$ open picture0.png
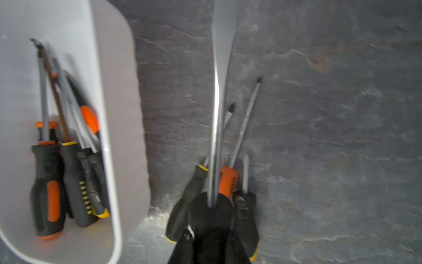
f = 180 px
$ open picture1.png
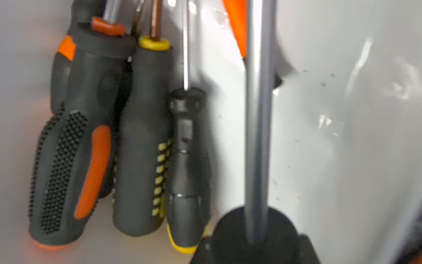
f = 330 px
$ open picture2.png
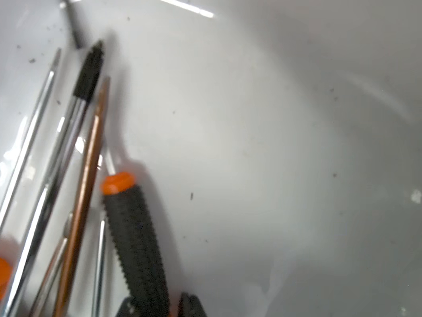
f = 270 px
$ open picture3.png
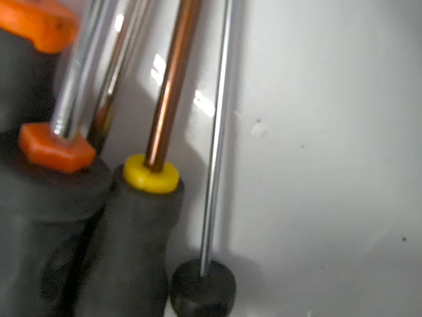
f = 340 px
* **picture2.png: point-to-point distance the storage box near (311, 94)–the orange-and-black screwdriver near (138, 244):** 7 cm
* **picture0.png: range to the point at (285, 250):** 19 cm
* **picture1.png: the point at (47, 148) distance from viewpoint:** 15 cm
